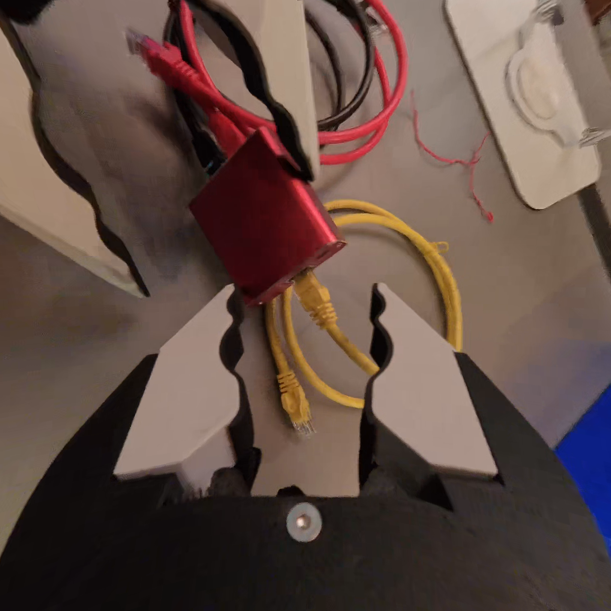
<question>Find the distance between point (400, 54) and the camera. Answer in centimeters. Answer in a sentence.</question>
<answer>Its depth is about 21.3 cm.</answer>
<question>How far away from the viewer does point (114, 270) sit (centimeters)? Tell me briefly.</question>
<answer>Roughly 11.2 cm.</answer>
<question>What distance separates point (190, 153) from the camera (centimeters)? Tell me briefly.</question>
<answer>Around 18.0 cm.</answer>
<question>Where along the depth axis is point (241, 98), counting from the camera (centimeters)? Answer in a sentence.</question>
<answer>Its depth is about 19.8 cm.</answer>
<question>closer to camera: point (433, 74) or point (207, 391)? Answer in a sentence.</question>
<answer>Pretty sure it's point (207, 391).</answer>
